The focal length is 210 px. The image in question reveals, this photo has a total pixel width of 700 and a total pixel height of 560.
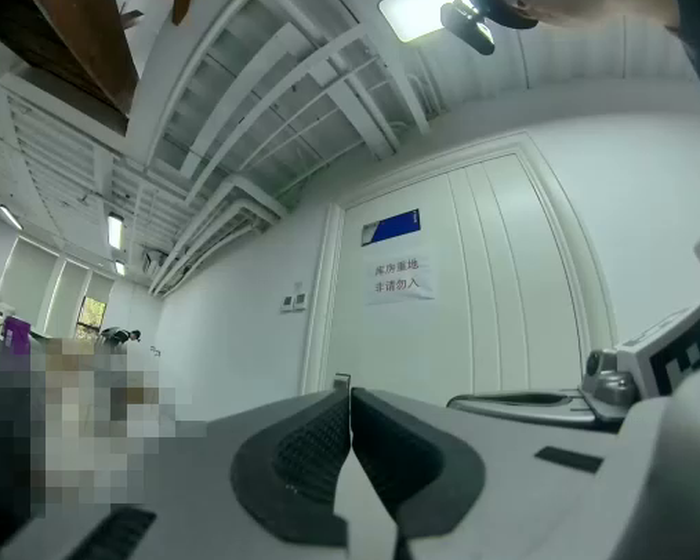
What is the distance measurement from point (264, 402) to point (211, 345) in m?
1.01

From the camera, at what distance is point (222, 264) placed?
84.82 inches

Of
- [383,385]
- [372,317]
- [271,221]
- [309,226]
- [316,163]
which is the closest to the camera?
[383,385]

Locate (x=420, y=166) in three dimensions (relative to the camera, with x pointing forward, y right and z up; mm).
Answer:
(930, 345, 560)

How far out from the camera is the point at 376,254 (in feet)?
3.00

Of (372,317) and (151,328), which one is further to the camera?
(151,328)

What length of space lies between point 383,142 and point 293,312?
107.3 centimetres

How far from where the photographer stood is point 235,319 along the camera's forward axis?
149.0cm

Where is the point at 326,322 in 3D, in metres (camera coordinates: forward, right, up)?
(0.925, -0.106, -0.191)

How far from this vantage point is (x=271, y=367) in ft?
3.39

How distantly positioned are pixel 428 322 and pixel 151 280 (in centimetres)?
551.4

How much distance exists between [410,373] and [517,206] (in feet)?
2.29

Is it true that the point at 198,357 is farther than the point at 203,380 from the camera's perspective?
Yes

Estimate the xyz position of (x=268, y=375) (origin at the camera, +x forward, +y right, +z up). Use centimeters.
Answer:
(102.5, -44.3, -52.4)

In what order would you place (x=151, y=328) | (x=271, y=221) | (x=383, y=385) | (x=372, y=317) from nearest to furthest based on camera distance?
(x=383, y=385), (x=372, y=317), (x=271, y=221), (x=151, y=328)

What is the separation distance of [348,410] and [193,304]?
3.13 m

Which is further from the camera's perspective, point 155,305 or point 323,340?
point 155,305

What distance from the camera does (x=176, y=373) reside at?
2.08 meters

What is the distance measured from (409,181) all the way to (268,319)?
43.47 inches

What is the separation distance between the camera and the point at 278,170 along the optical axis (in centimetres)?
156.1

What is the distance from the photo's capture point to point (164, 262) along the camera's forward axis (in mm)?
2616

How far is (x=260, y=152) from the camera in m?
1.36

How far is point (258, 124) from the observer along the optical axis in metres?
1.18
